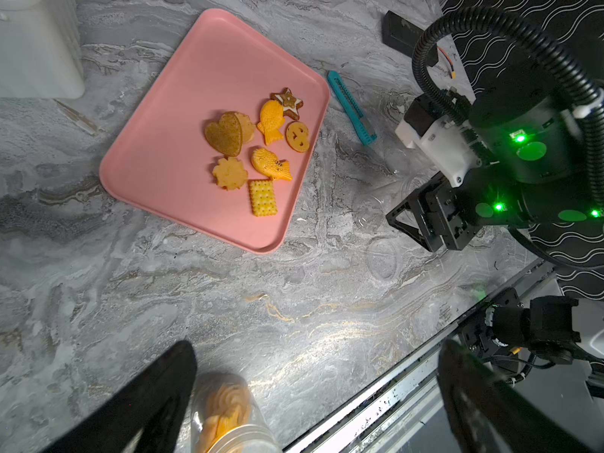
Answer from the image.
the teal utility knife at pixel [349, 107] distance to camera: 44.2 centimetres
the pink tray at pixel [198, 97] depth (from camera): 35.2 centimetres
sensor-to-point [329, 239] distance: 38.8 centimetres
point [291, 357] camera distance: 33.5 centimetres
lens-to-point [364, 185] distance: 43.4 centimetres
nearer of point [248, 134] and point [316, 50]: point [248, 134]
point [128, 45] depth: 33.2 centimetres
